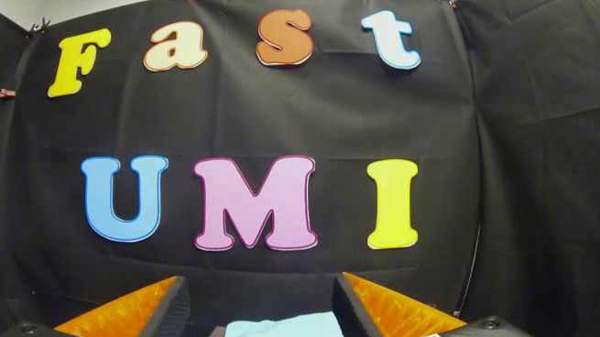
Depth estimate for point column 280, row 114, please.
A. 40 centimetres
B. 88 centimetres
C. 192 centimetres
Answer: B
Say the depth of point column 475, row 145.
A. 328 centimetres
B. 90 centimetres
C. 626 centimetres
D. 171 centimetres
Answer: B
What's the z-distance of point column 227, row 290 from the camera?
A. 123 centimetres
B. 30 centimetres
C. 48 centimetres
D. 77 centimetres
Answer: D
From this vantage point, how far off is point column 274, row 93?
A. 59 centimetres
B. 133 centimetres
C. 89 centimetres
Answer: C
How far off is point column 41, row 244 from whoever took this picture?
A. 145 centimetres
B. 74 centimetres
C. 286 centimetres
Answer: B
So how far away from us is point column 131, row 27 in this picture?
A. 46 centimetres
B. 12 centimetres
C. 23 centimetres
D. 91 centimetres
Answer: D
